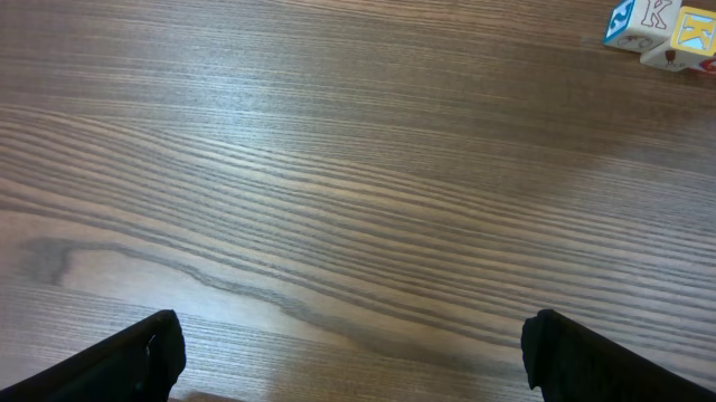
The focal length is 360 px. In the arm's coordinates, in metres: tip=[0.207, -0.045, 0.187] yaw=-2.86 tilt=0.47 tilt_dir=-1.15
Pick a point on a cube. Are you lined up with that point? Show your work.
Cube: at (642, 21)
Spot straight below the gripper: (374, 246)
Gap right in the picture ≈ 0.185 m
Gap up in the picture ≈ 0.164 m
Picture right, in the arm's axes = (cos(yaw), sin(yaw)) = (cos(-2.86), sin(-2.86)) = (-0.961, -0.278)
Picture up, in the arm's axes = (-sin(yaw), cos(yaw)) = (0.278, -0.961)
Move = gap right × picture right + gap up × picture up = 0.185 × (-0.961, -0.278) + 0.164 × (0.278, -0.961) = (-0.132, -0.209) m
New position = tip + move = (0.207, -0.045) + (-0.132, -0.209) = (0.075, -0.254) m
Distance to move = √((-0.132)² + (-0.209)²) = 0.247 m
Lined up (within 0.02 m)? 0.247 ≥ 0.02, so no
